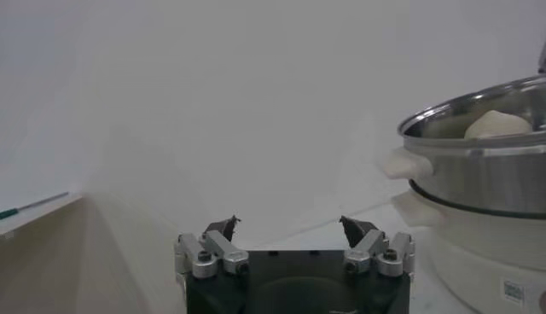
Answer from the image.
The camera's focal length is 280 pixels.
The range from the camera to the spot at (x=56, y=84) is 0.563 metres.
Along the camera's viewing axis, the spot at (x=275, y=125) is 0.614 metres out.
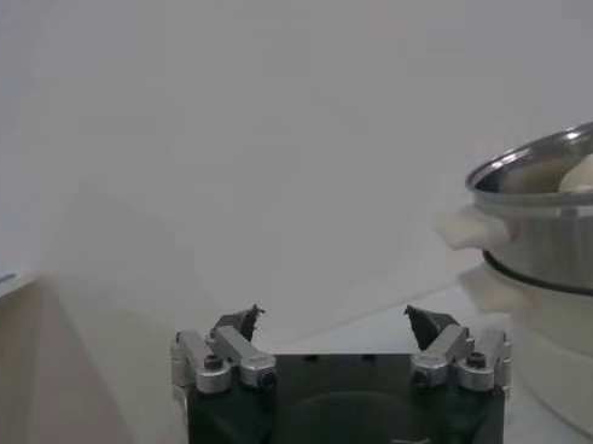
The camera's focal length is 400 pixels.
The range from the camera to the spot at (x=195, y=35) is 0.580 metres.
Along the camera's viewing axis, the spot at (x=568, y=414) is 0.309 metres out.
